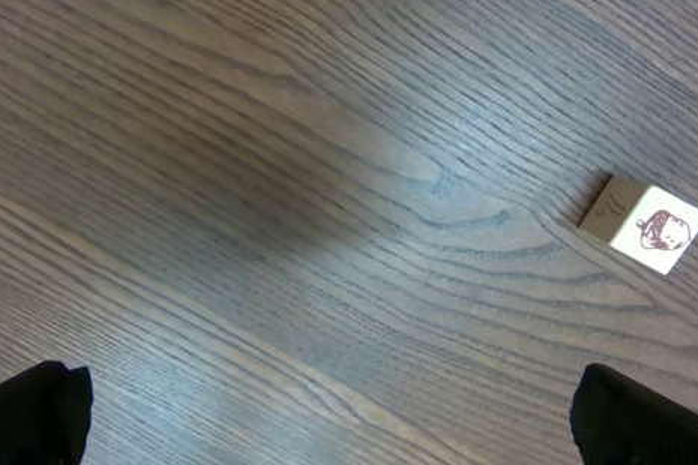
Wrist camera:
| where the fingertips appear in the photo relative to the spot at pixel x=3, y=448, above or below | Above. |
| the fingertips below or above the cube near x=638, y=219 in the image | Below. |
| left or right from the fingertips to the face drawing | Right. |
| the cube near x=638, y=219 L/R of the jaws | Right. |
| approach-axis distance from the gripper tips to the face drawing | 11.2 centimeters. |
